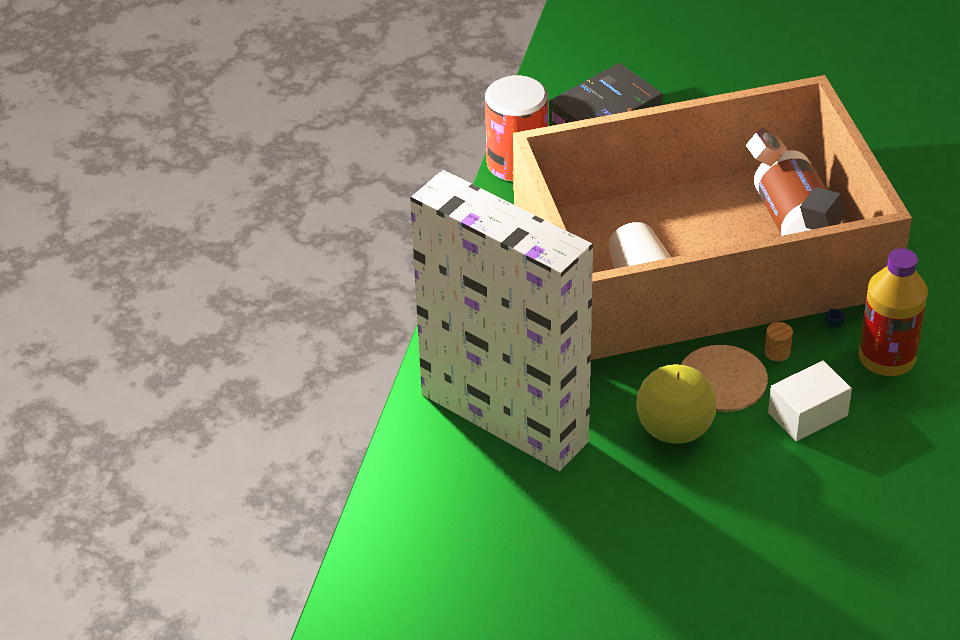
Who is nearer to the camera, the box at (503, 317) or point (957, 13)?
The box at (503, 317).
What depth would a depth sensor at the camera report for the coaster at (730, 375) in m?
Approximately 2.35 m.
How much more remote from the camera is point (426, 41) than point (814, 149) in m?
Approximately 1.71 m.
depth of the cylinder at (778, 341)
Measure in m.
Approximately 2.35 m.
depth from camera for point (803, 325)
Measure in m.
Approximately 2.41 m.
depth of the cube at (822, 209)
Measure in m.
Approximately 2.39 m.
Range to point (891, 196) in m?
Approximately 2.38 m.
